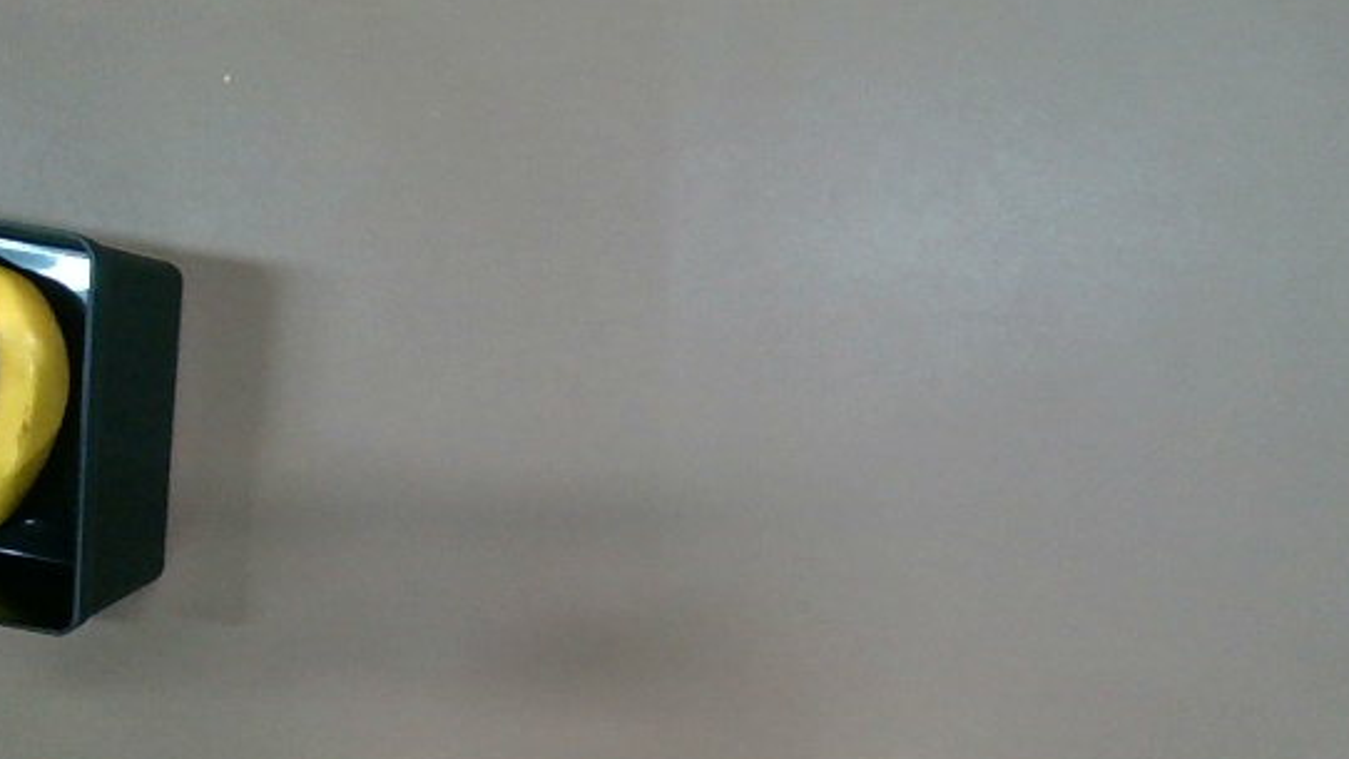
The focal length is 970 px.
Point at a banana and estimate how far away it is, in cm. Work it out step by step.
Pixel: (16, 409)
Edges: (4, 520), (14, 269)
Apparent size = √((14 - 4)² + (520 - 269)²) = 251 px
Physical size ≈ 16.3 cm
Distance = focal length · physical size / apparent size = 970 · 16.3 / 251 = 63.0 cm
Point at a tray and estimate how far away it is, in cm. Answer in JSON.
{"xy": [123, 444], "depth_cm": 58.3}
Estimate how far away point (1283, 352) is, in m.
0.596
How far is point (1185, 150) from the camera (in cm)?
57.9
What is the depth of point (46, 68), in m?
0.617
